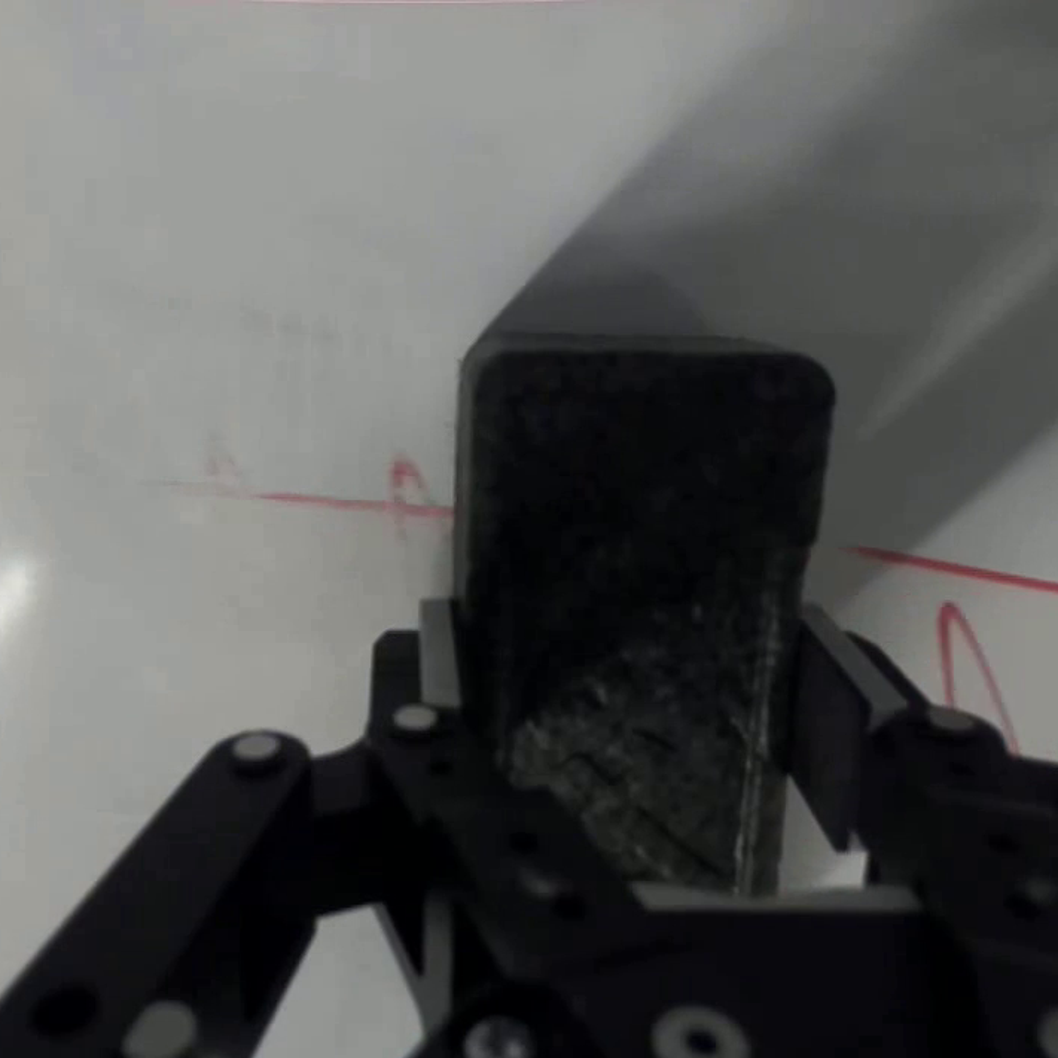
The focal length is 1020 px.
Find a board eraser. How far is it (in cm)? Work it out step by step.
Pixel: (639, 441)
Opposite edges: (456, 585), (796, 623)
Span in the image = √((796 - 456)² + (623 - 585)²) = 342 px
Physical span ≈ 4.9 cm
Depth = focal length · physical span / span in the image = 1020 · 4.9 / 342 = 14.6 cm
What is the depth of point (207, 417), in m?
0.165
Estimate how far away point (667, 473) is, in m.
0.140
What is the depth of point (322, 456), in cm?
16.8
